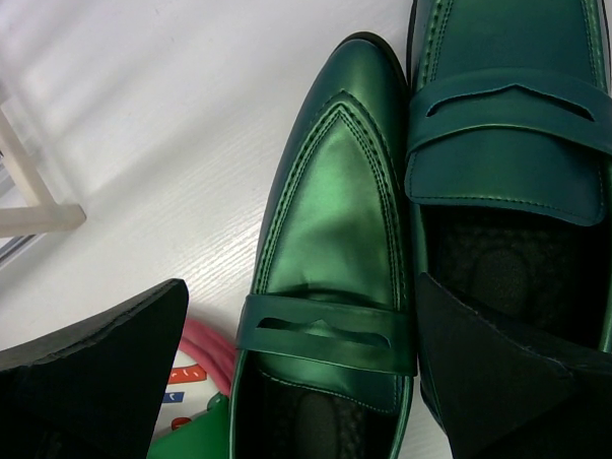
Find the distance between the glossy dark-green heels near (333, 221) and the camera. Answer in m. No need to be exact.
0.21 m

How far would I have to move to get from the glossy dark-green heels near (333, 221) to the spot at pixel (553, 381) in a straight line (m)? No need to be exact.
0.15 m

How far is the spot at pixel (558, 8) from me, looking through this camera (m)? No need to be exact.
0.17 m

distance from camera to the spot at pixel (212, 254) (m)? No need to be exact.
0.29 m

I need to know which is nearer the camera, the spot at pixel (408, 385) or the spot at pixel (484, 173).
the spot at pixel (484, 173)

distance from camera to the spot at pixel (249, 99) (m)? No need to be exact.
0.27 m

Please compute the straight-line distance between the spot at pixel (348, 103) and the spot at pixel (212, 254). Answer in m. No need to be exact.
0.15 m

